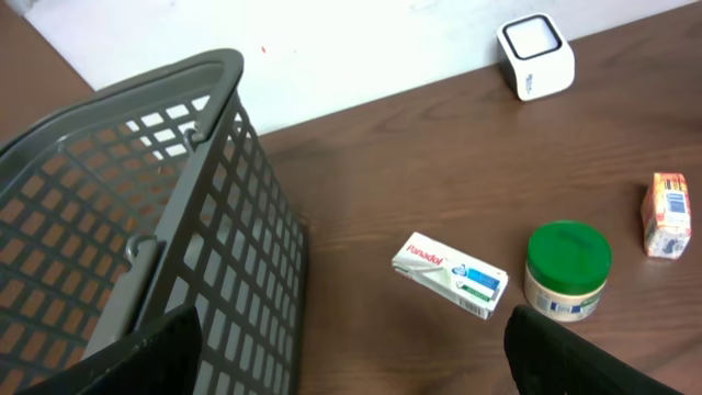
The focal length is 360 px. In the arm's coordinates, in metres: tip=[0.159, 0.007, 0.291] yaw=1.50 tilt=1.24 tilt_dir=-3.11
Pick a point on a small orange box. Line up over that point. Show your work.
Small orange box: pixel (666, 217)
Spot straight below the gripper: below the picture
Gap right in the picture ~ 0.239 m
Gap up in the picture ~ 0.178 m
Picture right, in the arm's axes = (cos(yaw), sin(yaw)) = (cos(1.50), sin(1.50)) = (0.071, 0.997)
Picture up, in the arm's axes = (-sin(yaw), cos(yaw)) = (-0.997, 0.071)
Move = gap right * picture right + gap up * picture up = 0.239 * (0.071, 0.997) + 0.178 * (-0.997, 0.071) = (-0.160, 0.251) m
Target = tip + move = (0.159, 0.007) + (-0.160, 0.251) = (-0.001, 0.258) m
Length of the move = sqrt((-0.160)**2 + 0.251**2) = 0.298 m
Lined up to begin with (within 0.02 m)? 0.298 >= 0.02, so no
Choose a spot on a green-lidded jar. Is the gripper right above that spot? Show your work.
Green-lidded jar: pixel (568, 256)
Spot straight below the gripper: below the picture
Gap right in the picture ~ 0.132 m
Gap up in the picture ~ 0.136 m
Picture right, in the arm's axes = (cos(yaw), sin(yaw)) = (cos(1.50), sin(1.50)) = (0.071, 0.997)
Picture up, in the arm's axes = (-sin(yaw), cos(yaw)) = (-0.997, 0.071)
Move = gap right * picture right + gap up * picture up = 0.132 * (0.071, 0.997) + 0.136 * (-0.997, 0.071) = (-0.126, 0.141) m
Target = tip + move = (0.159, 0.007) + (-0.126, 0.141) = (0.033, 0.148) m
Length of the move = sqrt((-0.126)**2 + 0.141**2) = 0.189 m
Lined up (within 0.02 m)? 0.189 >= 0.02, so no
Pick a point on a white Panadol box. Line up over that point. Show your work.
White Panadol box: pixel (468, 281)
Spot straight below the gripper: below the picture
Gap right in the picture ~ 0.047 m
Gap up in the picture ~ 0.156 m
Picture right, in the arm's axes = (cos(yaw), sin(yaw)) = (cos(1.50), sin(1.50)) = (0.071, 0.997)
Picture up, in the arm's axes = (-sin(yaw), cos(yaw)) = (-0.997, 0.071)
Move = gap right * picture right + gap up * picture up = 0.047 * (0.071, 0.997) + 0.156 * (-0.997, 0.071) = (-0.152, 0.058) m
Target = tip + move = (0.159, 0.007) + (-0.152, 0.058) = (0.007, 0.065) m
Length of the move = sqrt((-0.152)**2 + 0.058**2) = 0.163 m
Lined up to begin with (within 0.02 m)? 0.163 >= 0.02, so no
